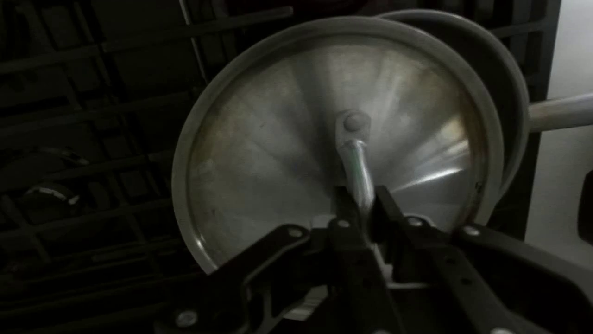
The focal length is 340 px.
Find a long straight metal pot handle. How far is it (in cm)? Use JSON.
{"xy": [563, 112], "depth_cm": 24.1}
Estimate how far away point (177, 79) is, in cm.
32.3
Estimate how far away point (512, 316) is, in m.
0.074
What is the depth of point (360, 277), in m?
0.090
